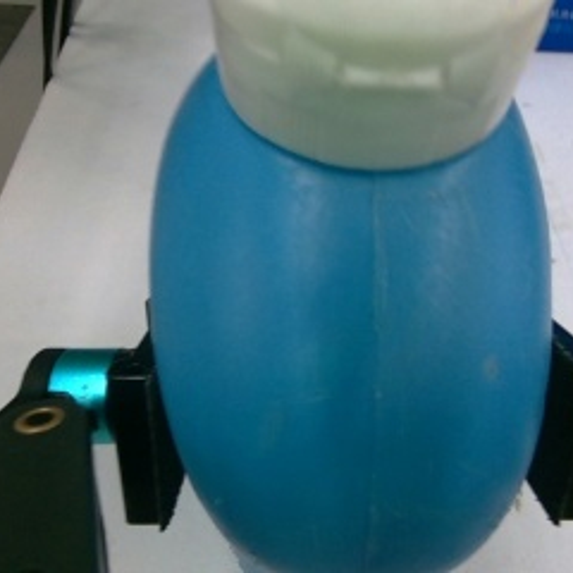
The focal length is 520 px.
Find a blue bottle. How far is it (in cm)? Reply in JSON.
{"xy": [352, 285], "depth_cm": 6.1}
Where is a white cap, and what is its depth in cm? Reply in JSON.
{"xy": [368, 82], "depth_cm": 5.3}
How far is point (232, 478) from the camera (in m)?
0.070
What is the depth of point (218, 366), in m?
0.066
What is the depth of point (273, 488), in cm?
6.8
